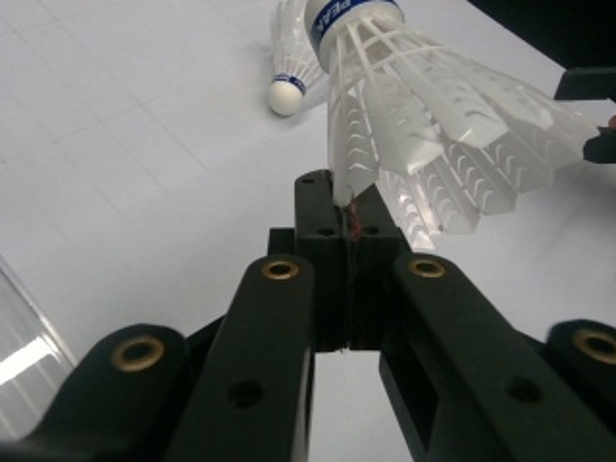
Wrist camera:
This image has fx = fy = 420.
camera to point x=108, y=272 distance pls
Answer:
around 22.1 cm
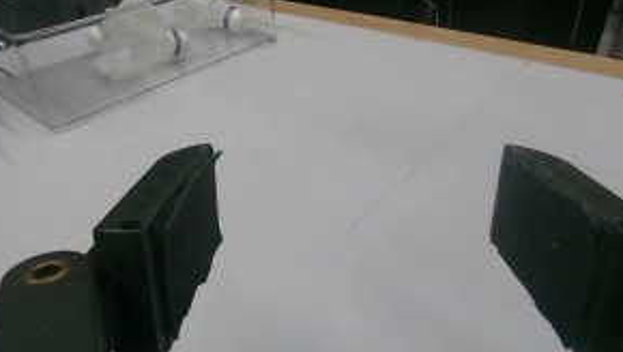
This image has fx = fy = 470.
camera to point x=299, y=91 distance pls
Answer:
around 39.7 cm
